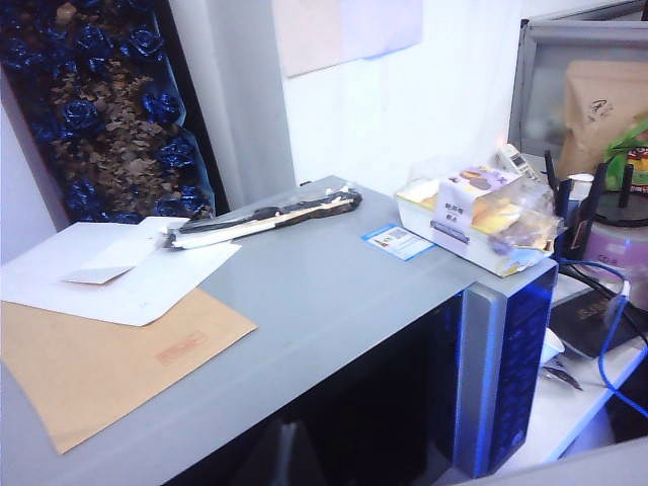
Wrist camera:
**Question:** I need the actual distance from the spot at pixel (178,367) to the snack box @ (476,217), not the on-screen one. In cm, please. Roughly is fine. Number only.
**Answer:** 26

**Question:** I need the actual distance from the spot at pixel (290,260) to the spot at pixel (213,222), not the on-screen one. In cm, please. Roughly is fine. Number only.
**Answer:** 12

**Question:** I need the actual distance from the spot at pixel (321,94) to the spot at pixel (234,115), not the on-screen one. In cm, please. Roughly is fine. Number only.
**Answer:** 17

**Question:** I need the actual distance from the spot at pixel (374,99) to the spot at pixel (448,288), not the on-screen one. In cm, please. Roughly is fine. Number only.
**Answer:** 48

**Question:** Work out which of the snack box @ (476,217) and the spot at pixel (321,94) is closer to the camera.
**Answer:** snack box @ (476,217)

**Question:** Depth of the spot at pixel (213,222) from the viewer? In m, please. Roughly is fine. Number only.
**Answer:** 0.50

